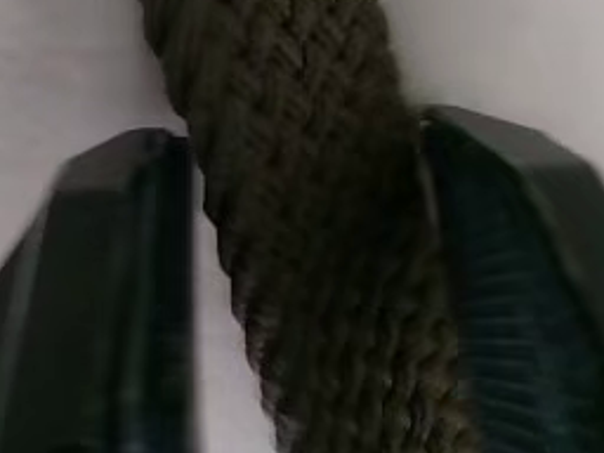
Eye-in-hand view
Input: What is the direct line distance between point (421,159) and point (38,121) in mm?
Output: 39 mm
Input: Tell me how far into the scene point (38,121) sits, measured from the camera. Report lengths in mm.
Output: 92 mm
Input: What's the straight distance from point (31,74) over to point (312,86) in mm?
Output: 29 mm
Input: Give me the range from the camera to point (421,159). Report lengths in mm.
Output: 89 mm
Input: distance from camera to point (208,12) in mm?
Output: 80 mm
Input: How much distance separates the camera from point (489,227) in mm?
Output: 78 mm
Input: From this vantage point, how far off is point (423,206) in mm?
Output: 89 mm
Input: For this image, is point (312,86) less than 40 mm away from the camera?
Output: no
